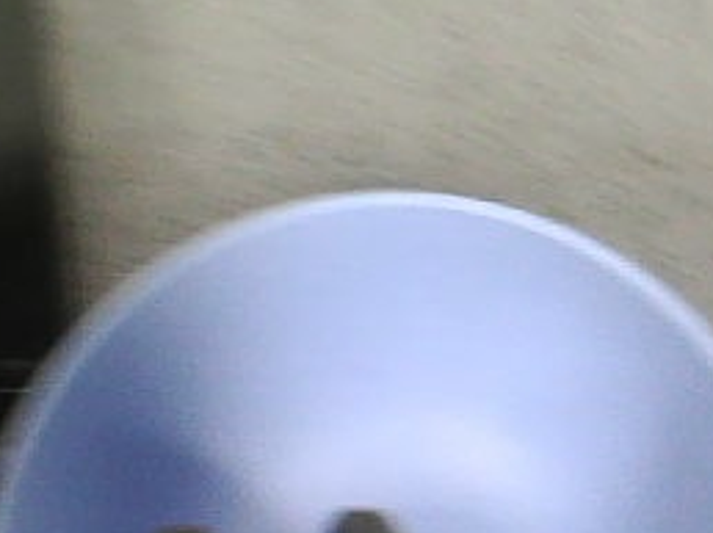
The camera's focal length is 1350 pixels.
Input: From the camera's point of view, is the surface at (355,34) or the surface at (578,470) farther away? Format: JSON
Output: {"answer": "surface at (355,34)"}
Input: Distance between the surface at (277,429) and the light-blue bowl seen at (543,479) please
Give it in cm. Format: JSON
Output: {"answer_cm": 6.1}
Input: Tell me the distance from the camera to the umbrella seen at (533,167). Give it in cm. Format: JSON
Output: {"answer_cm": null}
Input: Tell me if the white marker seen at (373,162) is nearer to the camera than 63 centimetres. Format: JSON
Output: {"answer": null}
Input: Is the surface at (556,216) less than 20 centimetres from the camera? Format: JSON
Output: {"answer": false}
